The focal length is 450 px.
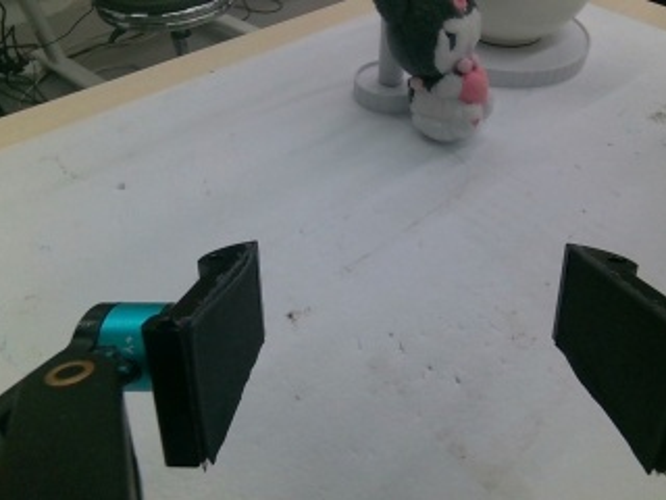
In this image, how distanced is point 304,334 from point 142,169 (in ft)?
0.56

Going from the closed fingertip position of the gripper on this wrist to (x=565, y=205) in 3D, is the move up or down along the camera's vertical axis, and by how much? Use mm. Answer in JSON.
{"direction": "up", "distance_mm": 35}

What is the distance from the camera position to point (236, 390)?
0.290ft

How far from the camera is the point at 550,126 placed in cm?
33.6

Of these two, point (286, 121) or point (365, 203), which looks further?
point (286, 121)

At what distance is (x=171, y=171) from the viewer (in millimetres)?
310

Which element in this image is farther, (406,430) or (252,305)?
(406,430)

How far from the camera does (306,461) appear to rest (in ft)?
0.62

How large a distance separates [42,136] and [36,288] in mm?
147

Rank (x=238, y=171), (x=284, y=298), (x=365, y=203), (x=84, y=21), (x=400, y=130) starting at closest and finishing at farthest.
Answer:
(x=284, y=298) < (x=365, y=203) < (x=238, y=171) < (x=400, y=130) < (x=84, y=21)

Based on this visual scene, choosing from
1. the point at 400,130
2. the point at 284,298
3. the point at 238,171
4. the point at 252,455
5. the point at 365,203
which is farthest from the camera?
the point at 400,130

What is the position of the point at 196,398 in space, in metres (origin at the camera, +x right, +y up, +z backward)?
(-0.022, -0.024, -0.074)

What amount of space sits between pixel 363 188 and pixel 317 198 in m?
0.03

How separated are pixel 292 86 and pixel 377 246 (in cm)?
18.6

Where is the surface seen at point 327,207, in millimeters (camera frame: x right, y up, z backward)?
(-3, 27, -284)

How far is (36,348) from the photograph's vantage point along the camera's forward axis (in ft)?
0.74

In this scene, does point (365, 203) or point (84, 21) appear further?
point (84, 21)

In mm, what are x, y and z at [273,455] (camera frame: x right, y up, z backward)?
(-24, -86, -190)

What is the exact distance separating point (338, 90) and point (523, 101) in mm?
152

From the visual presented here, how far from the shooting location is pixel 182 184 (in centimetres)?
30.2

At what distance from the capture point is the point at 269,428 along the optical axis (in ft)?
0.65

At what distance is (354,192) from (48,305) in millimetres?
181

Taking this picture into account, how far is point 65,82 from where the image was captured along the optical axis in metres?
1.58

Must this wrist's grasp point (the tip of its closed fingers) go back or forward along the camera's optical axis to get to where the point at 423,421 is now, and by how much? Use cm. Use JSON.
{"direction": "forward", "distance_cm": 8.4}

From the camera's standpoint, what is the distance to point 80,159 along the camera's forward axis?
322mm

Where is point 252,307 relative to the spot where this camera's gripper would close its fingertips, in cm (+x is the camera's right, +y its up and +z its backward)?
(-3.5, -0.6, 1.4)

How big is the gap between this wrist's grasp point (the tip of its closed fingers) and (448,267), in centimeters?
14.6
